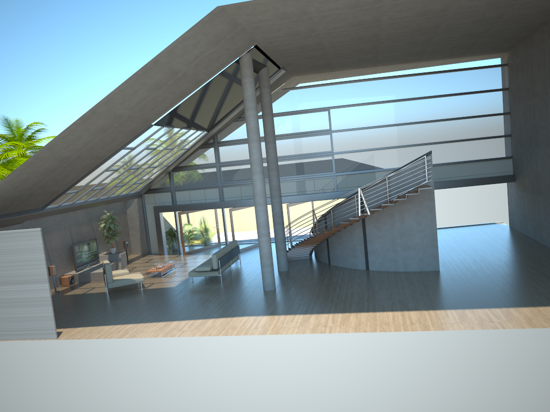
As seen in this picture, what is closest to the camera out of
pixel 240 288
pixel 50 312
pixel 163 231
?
pixel 50 312

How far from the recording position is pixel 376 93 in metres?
19.3

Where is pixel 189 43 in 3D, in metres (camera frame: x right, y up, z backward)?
(-1.93, 3.68, -10.78)

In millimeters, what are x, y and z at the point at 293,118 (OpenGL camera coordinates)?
(768, 3619, -19750)

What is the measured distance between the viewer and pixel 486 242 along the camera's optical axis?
17.8m

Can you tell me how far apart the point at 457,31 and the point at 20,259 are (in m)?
13.7

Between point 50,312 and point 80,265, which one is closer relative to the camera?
point 50,312

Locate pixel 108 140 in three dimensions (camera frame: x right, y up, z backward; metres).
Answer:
(-4.66, 1.83, -13.34)

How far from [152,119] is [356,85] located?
9096mm

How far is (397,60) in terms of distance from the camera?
18.2 metres

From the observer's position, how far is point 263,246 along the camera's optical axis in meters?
14.0

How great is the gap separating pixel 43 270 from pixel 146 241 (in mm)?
11052

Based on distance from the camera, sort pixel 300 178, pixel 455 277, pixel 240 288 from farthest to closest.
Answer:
pixel 300 178, pixel 240 288, pixel 455 277

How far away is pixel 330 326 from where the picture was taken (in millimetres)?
10663

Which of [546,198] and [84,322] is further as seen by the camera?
[546,198]

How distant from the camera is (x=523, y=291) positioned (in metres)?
11.8

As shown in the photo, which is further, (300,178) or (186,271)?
(300,178)

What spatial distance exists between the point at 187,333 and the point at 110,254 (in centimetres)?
1006

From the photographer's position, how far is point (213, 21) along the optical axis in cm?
1048

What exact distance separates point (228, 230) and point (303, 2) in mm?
18919

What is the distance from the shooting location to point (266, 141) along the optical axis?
16.0 metres

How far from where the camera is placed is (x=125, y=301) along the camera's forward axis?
1451 centimetres

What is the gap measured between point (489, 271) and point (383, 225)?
3297mm
